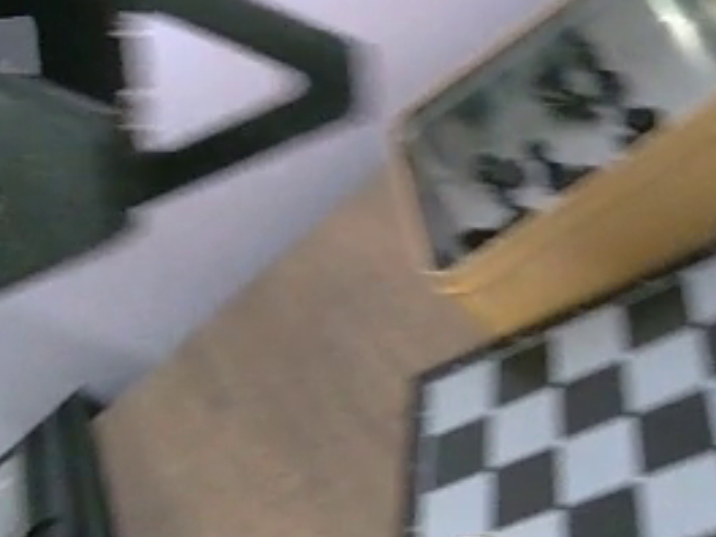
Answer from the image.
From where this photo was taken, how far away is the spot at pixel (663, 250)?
0.46 meters
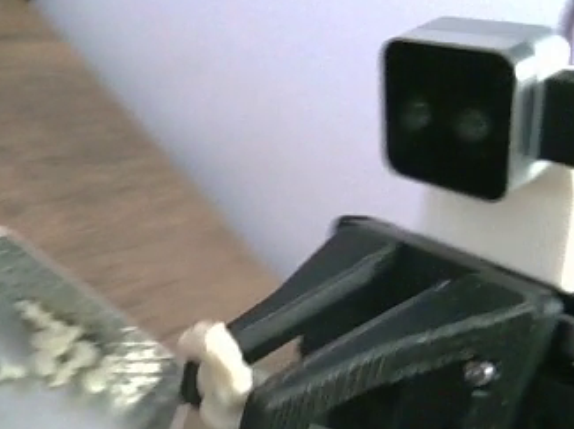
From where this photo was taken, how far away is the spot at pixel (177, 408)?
0.44 meters
